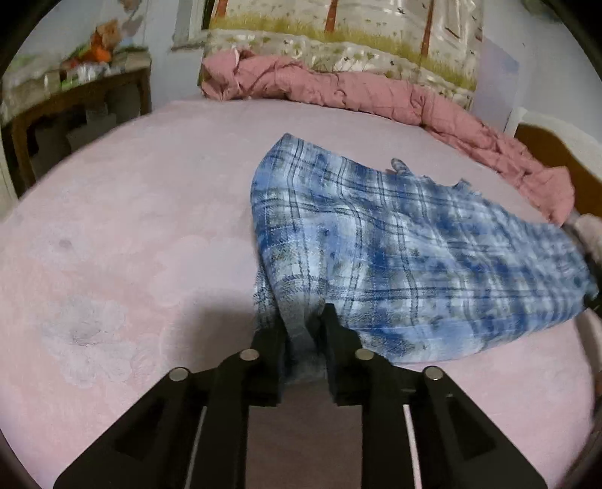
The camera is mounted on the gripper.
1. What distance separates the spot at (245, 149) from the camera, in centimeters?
30.7 centimeters
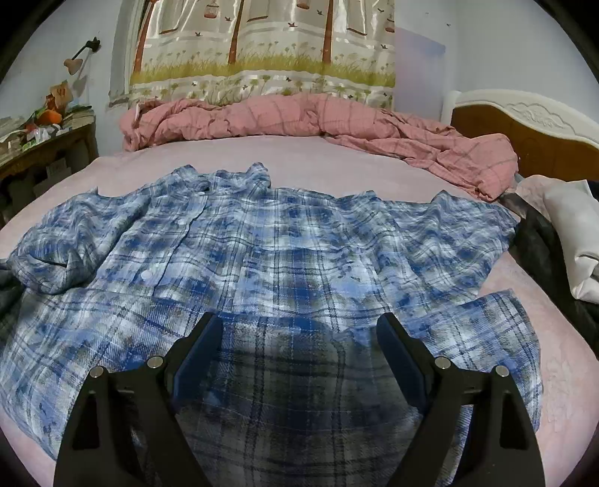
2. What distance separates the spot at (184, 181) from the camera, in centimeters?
35.1 centimeters
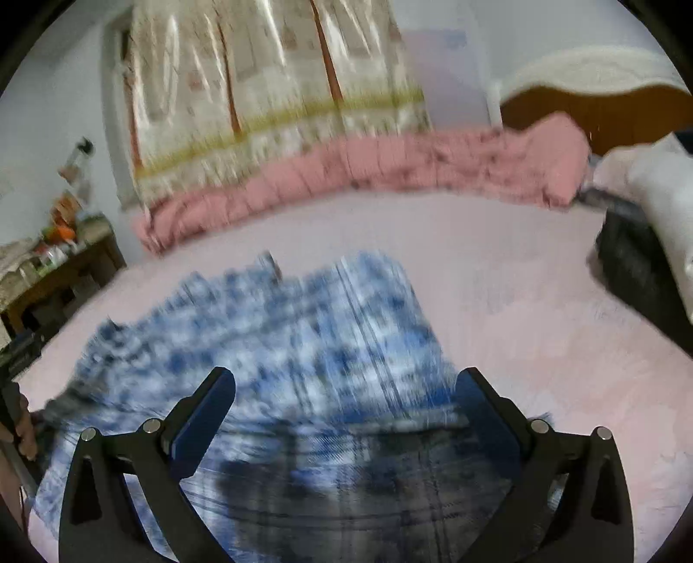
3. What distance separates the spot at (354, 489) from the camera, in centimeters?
10.1 centimeters
